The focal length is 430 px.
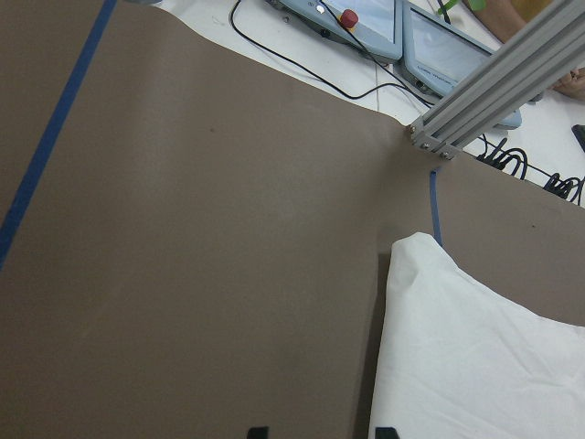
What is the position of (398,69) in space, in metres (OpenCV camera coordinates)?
(0.196, -0.281, 0.785)

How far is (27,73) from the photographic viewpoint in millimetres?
341

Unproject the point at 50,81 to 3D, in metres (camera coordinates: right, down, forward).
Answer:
(-0.199, -0.115, 0.347)

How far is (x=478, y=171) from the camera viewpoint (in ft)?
1.908

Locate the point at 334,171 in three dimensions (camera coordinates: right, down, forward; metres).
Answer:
(0.044, -0.054, 0.454)

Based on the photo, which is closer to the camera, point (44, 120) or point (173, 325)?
point (173, 325)

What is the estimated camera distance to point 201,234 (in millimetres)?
351

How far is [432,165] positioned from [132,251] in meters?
0.381

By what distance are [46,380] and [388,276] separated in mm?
301

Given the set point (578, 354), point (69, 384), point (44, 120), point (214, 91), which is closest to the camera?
point (69, 384)

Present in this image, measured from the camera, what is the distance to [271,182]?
40.8cm

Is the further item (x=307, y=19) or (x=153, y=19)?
(x=307, y=19)

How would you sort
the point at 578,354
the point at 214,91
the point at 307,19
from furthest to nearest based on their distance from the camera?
the point at 307,19
the point at 578,354
the point at 214,91

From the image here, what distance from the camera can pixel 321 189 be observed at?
1.423ft

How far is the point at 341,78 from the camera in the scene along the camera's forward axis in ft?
2.301

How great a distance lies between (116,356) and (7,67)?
0.244 meters

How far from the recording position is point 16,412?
0.247 meters

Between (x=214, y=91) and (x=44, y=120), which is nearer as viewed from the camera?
(x=44, y=120)

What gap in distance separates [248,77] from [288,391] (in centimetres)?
31.5

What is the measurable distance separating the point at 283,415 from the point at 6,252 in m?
0.224

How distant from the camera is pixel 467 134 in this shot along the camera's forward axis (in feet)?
1.664

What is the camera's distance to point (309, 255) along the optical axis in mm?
392

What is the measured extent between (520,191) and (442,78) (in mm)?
296
